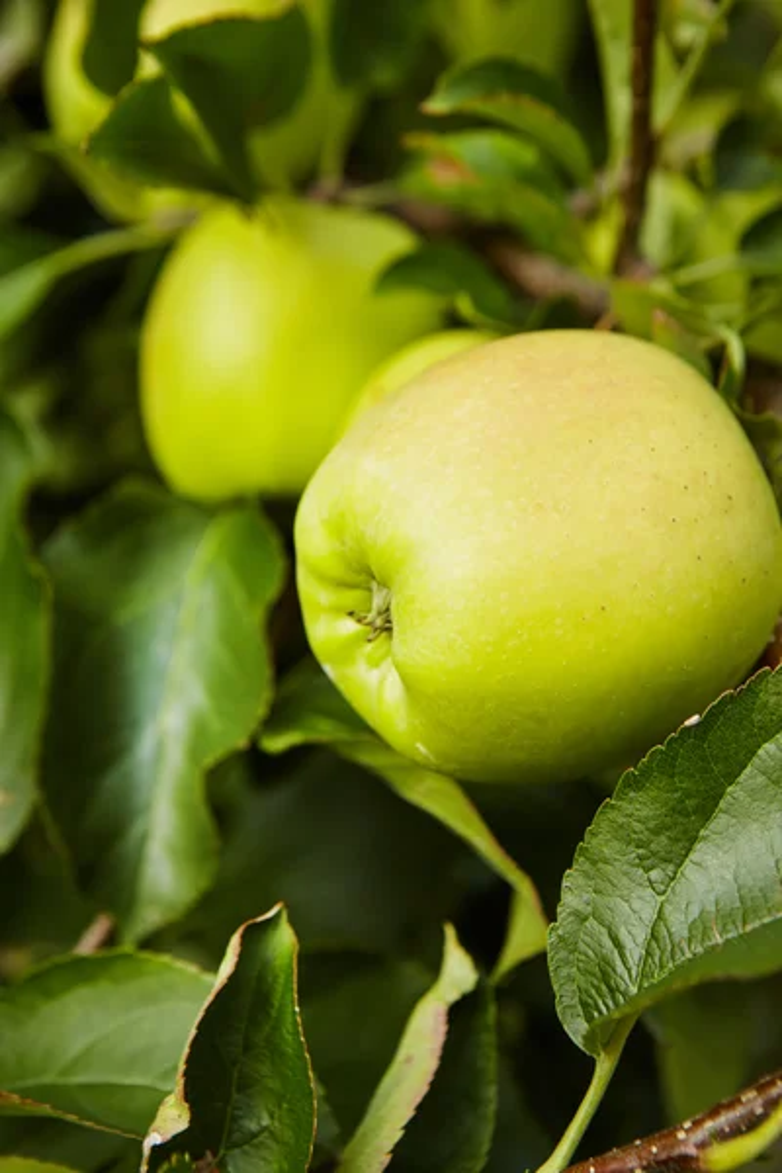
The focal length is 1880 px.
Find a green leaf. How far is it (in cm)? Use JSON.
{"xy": [153, 689], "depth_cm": 39.4}
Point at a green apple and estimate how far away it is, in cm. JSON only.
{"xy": [270, 343], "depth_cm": 40.5}
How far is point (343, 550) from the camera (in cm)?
33.3
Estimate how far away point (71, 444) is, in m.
0.515
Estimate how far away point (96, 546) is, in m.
0.425
